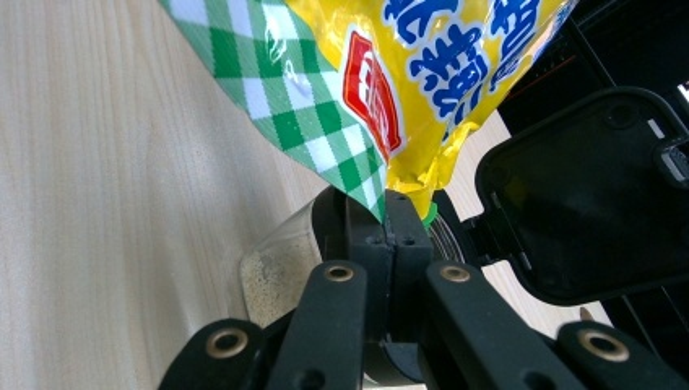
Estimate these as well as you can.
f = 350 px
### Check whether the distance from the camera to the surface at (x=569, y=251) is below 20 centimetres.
yes

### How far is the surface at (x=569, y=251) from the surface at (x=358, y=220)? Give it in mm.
About 105 millimetres apart.

